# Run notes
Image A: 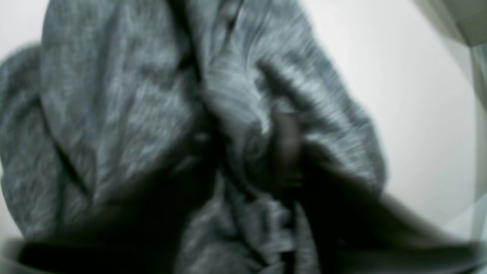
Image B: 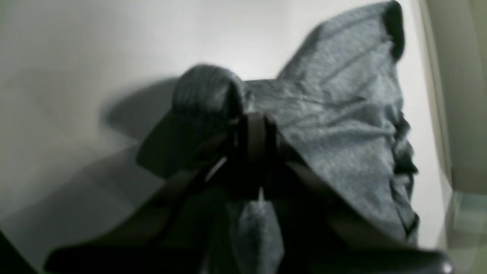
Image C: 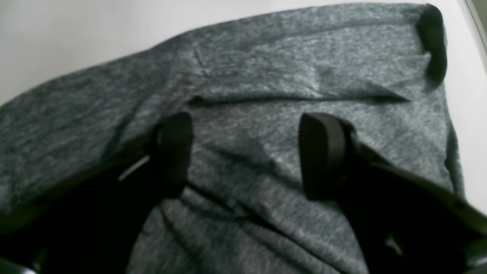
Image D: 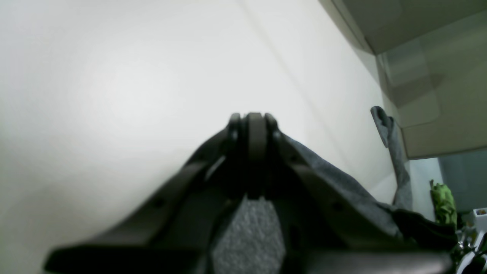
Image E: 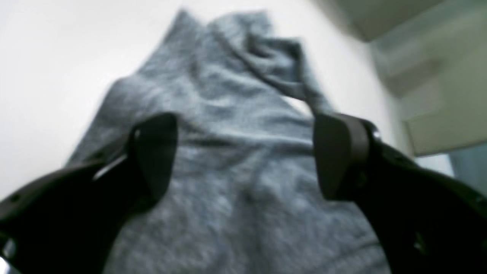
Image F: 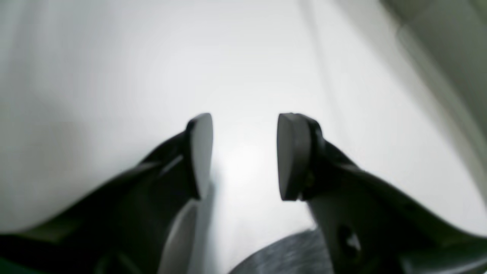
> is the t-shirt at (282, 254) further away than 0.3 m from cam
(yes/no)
No.
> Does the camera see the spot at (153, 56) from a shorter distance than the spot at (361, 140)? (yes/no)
Yes.
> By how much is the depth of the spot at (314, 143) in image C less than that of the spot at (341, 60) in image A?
0.143 m.
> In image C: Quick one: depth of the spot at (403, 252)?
0.059 m.
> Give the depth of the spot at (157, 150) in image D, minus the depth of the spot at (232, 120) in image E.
-0.031 m.
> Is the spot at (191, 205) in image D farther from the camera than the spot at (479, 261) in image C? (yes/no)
Yes.
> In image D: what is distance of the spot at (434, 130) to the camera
0.591 m.
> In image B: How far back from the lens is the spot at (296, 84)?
0.210 m.
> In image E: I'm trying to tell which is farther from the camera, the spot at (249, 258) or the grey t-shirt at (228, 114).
The grey t-shirt at (228, 114).
